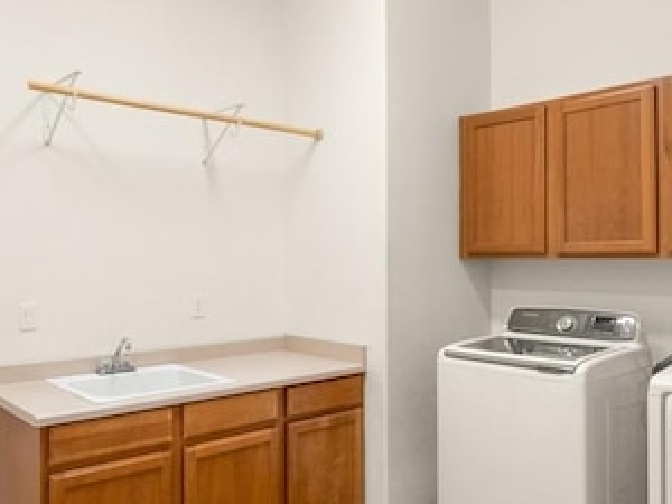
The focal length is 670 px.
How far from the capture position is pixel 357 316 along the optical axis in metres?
3.26

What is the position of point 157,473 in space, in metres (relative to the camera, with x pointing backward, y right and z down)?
(-2.41, -0.66, 0.82)

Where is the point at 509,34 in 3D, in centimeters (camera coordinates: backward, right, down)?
(-368, 92, -116)

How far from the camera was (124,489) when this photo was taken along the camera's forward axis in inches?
91.4

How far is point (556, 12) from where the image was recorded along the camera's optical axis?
3.49m

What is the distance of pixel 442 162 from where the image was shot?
3.44 metres

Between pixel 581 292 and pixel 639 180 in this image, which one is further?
pixel 581 292

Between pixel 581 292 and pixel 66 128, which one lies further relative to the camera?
pixel 581 292

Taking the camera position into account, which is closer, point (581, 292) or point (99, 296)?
point (99, 296)

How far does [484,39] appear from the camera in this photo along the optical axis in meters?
3.73

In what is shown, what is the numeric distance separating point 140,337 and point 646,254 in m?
2.21

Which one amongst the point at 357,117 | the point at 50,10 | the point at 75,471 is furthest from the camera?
the point at 357,117

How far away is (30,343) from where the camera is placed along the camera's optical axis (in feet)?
8.73

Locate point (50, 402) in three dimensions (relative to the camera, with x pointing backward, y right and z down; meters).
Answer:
(-2.30, -1.02, 0.54)

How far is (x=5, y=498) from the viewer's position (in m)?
2.40

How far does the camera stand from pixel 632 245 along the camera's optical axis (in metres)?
2.88

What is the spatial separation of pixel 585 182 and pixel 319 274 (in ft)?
4.34

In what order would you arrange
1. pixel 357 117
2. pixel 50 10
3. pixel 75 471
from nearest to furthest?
1. pixel 75 471
2. pixel 50 10
3. pixel 357 117

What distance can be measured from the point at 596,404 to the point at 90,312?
2.09m

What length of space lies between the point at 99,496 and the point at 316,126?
81.6 inches

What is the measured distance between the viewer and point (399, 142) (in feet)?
10.5

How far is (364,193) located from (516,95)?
3.52ft

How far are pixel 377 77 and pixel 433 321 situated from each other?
48.2 inches
